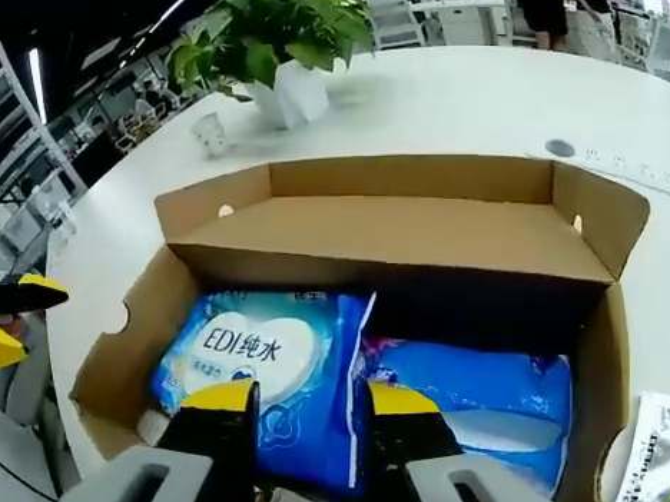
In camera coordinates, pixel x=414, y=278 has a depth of 0.14 meters.
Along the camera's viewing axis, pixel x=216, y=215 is 0.27 meters out.
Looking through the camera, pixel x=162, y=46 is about 4.20 meters away.
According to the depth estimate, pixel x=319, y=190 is 0.31 meters from the camera.
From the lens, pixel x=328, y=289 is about 0.17 meters away.
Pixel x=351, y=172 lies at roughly 0.29 meters from the camera.
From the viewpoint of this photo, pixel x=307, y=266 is 0.17 meters away.
